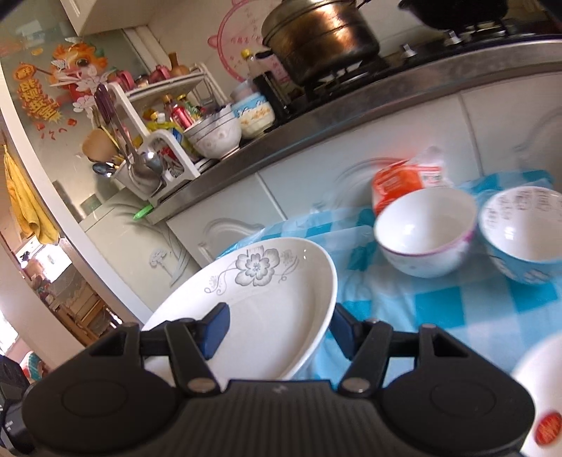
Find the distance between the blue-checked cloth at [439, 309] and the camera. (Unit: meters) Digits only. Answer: 0.215
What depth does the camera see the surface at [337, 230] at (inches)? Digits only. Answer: 16.9
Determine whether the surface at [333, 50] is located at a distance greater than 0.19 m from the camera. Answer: yes
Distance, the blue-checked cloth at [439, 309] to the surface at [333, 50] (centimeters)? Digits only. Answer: 48.6
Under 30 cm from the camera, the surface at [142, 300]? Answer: no
